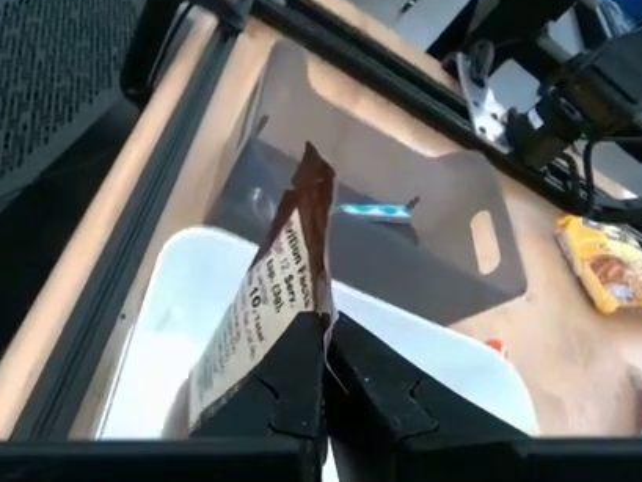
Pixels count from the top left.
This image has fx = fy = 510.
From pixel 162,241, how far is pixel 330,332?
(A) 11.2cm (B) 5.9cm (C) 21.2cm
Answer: (C) 21.2cm
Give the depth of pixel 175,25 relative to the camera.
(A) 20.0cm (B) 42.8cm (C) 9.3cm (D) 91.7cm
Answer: (B) 42.8cm
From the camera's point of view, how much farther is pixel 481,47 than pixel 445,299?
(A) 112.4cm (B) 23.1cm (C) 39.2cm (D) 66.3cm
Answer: (C) 39.2cm
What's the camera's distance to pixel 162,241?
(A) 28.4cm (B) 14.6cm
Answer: (A) 28.4cm
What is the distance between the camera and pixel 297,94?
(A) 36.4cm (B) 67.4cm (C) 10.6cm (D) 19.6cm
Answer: (A) 36.4cm
